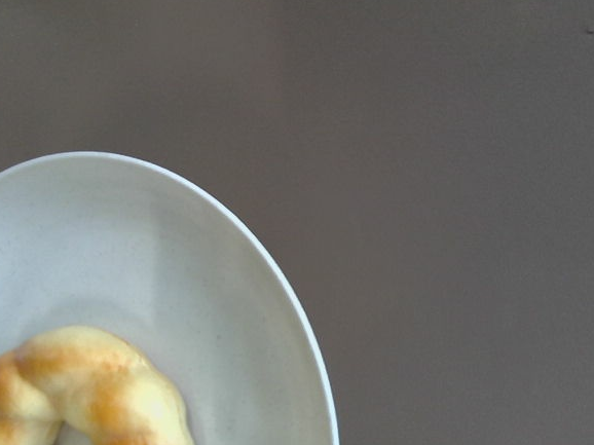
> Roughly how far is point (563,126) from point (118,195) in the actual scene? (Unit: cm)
21.0 centimetres
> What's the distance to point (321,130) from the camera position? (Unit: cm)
27.3 centimetres
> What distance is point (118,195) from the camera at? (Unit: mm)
189 millimetres
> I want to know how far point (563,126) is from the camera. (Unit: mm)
232 millimetres
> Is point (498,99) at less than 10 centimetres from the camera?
no
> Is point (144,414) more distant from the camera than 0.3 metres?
no
